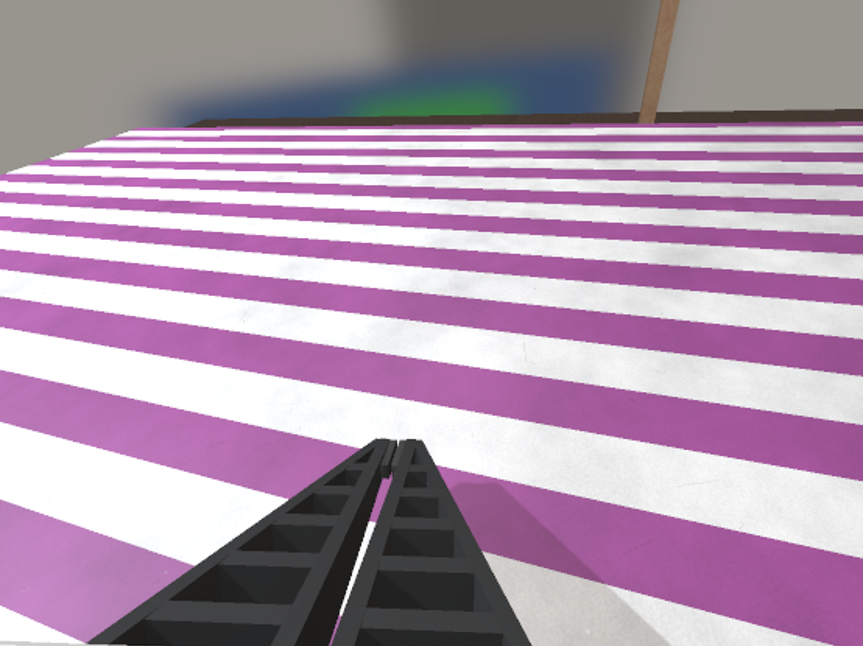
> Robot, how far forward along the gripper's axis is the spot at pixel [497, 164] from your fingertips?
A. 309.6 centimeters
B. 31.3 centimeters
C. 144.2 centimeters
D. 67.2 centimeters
B.
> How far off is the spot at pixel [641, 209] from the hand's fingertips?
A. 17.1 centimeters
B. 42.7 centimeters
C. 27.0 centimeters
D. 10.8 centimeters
C.
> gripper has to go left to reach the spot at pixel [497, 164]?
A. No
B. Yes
A.
